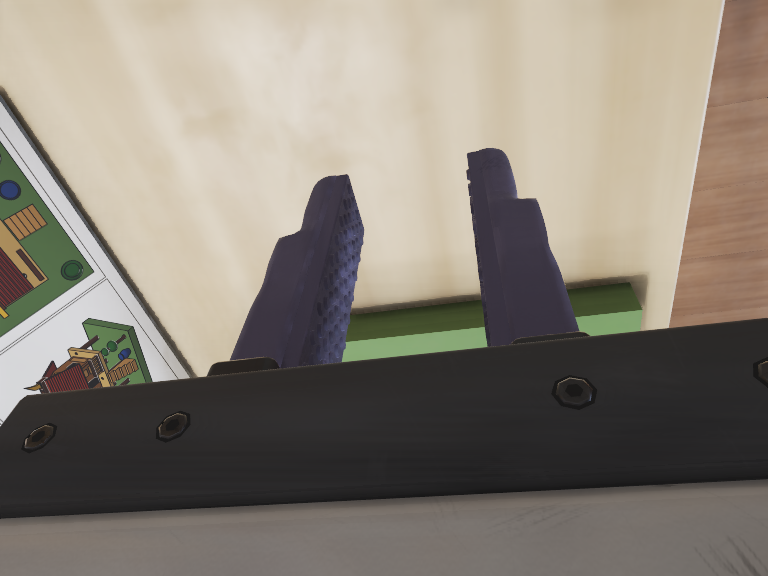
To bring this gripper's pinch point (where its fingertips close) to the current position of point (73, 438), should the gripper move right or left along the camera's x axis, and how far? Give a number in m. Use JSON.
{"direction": "left", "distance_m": 0.050}

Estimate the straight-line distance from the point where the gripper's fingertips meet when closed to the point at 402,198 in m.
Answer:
0.124

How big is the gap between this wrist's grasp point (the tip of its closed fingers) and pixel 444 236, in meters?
0.138

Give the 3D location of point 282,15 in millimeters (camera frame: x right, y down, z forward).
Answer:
(-43, -116, 220)

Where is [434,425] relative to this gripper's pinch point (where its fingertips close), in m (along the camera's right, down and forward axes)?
(-0.003, 0.043, -0.091)

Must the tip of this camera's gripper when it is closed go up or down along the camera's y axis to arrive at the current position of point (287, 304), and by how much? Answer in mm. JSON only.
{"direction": "down", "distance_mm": 31}

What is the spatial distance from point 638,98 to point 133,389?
0.783ft

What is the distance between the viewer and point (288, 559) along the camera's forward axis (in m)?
0.050

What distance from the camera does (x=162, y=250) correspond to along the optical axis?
0.306 metres

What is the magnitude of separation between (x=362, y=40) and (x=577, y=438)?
0.212m

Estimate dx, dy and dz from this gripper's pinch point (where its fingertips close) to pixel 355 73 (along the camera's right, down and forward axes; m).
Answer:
(-0.021, -0.069, 0.083)

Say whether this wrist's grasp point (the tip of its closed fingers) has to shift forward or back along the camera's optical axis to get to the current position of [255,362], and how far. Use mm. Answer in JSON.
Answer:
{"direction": "back", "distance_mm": 62}

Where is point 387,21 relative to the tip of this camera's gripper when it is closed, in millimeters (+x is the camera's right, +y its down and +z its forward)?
(-7, -85, 68)

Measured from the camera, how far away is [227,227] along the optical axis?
0.292 metres

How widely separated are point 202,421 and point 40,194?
0.864 ft

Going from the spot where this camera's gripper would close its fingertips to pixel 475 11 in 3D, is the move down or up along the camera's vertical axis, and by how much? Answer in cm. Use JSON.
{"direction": "up", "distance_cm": 8.7}

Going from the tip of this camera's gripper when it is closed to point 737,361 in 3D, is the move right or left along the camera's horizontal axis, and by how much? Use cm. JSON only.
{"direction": "right", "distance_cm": 3.0}

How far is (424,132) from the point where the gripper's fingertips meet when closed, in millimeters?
110

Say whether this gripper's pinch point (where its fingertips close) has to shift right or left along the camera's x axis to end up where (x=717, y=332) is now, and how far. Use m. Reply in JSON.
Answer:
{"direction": "right", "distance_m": 0.031}

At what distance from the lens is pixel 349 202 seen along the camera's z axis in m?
0.142
